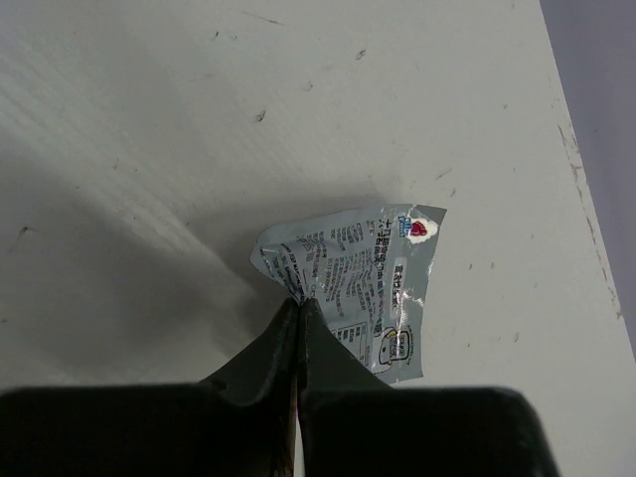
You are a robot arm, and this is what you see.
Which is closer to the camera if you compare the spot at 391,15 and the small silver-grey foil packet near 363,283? The small silver-grey foil packet near 363,283.
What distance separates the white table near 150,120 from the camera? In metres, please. 0.133 m.
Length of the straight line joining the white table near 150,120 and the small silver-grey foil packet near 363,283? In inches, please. 3.9 in.
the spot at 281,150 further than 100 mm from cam Yes.
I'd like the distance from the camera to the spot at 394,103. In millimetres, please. 198 mm.
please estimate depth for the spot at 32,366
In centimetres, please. 12.3 cm.
